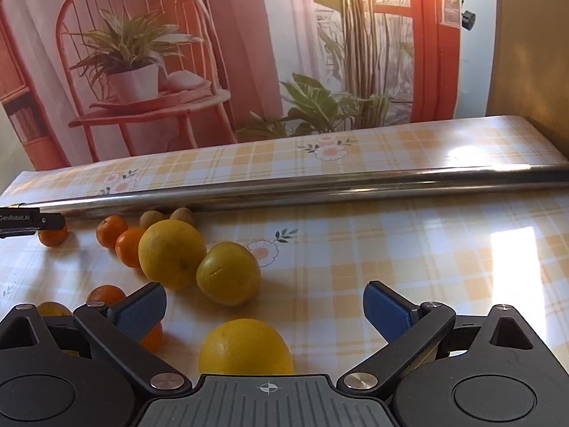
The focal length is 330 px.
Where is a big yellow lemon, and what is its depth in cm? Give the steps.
Position in the image: (229, 272)
Edges: (206, 256), (255, 294)
Size in the image = sqrt((255 - 206)^2 + (294 - 256)^2) = 62 px
Real size: about 4.5 cm
Depth = focal length * real size / size in the image = 330 * 4.5 / 62 = 24.0 cm
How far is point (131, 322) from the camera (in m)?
0.10
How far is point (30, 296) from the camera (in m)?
0.27
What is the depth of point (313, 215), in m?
0.30
